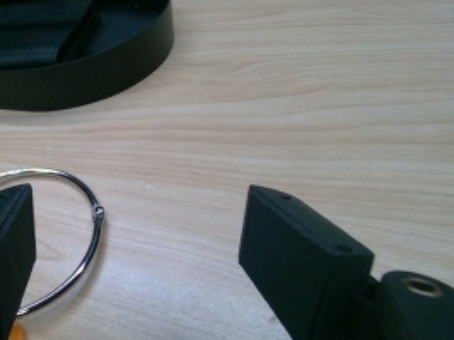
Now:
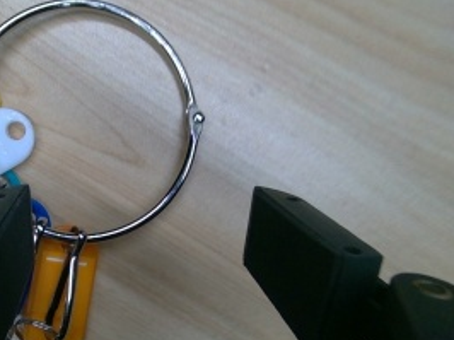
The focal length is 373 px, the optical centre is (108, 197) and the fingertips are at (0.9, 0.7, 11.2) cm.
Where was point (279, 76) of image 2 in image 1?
[163, 174]
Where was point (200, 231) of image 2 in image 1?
[120, 298]
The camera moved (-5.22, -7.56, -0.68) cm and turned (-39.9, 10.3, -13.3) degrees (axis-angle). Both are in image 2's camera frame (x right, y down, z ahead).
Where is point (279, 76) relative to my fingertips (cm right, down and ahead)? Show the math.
Match in image 1: (163, 174)
Lens distortion: small
Without the rotation = (163, 174) rotated by (39.9, -10.3, 13.3) degrees = (144, -138)
Parallax in y = -138 - 76 = -214 px
Pixels from centre = -138 - 197 = -335 px
Depth = (focal length * move down - pixels from centre * move ahead) / parallax = (373 * (-7.56) - (-335) * (-0.68)) / (-214) = (-2819.88 - 227.8) / (-214) = -3047.68 / (-214) = 14.2 cm
Right of the camera = (x - centre x) * depth / focal length = (279 - 108) * 14.2 / 373 = 6.5 cm
Down from the camera = (y - centre y) * depth / focal length = (76 - 197) * 14.2 / 373 = -4.6 cm
Offset = (right, down, depth) - fingertips = (6.5, -4.6, 14.2) - (0.9, 0.7, 11.2) = (5.6, -5.3, 3.0) cm
Would closing now pinch that exact spot? no
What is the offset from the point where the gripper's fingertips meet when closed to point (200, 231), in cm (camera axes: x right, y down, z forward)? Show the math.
Match in image 1: (120, 298)
Lens distortion: small
Without the rotation = (120, 298) rotated by (39.9, -10.3, 13.3) degrees = (56, 18)
Parallax in y = 18 - 231 = -213 px
Pixels from centre = 18 - 197 = -179 px
Depth = (focal length * move down - pixels from centre * move ahead) / parallax = (373 * (-7.56) - (-179) * (-0.68)) / (-213) = (-2819.88 - 121.72) / (-213) = -2941.6 / (-213) = 13.8 cm
Right of the camera = (x - centre x) * depth / focal length = (200 - 108) * 13.8 / 373 = 3.4 cm
Down from the camera = (y - centre y) * depth / focal length = (231 - 197) * 13.8 / 373 = 1.3 cm
Offset = (right, down, depth) - fingertips = (3.4, 1.3, 13.8) - (0.9, 0.7, 11.2) = (2.5, 0.6, 2.6) cm
Would closing now pinch that exact spot? no
